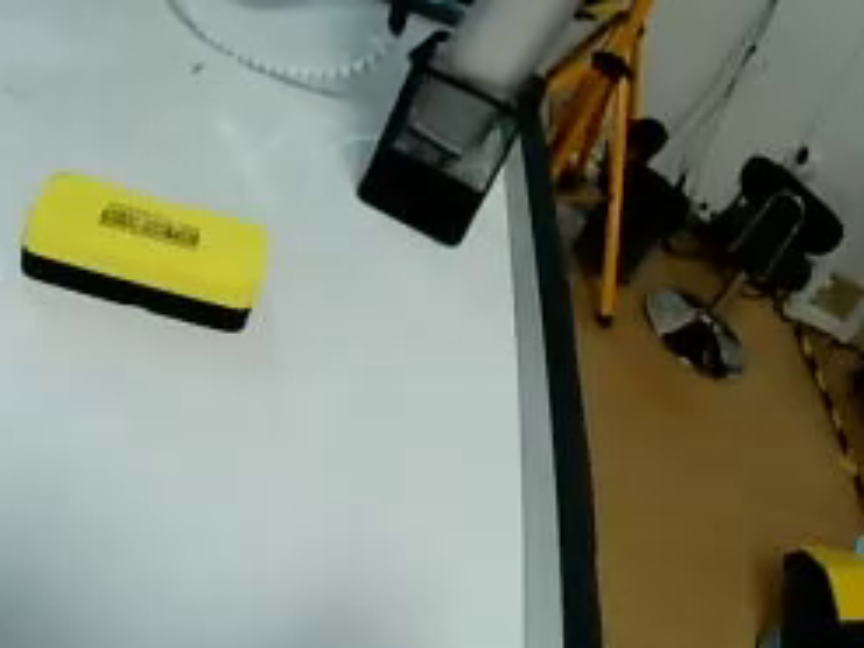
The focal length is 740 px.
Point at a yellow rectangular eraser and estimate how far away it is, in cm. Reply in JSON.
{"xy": [141, 246], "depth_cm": 31.3}
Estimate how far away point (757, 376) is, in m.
1.997
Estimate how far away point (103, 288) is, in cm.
31.8
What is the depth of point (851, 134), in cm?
255.1
